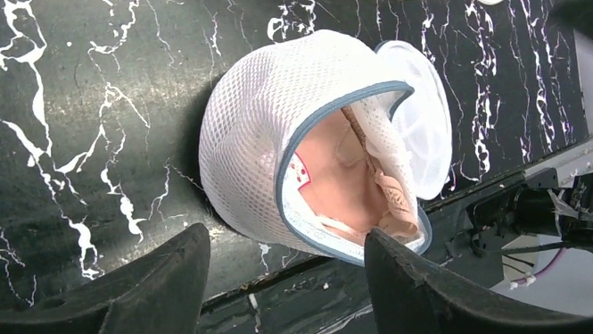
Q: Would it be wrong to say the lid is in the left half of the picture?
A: Yes
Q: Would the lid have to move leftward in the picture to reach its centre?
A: Yes
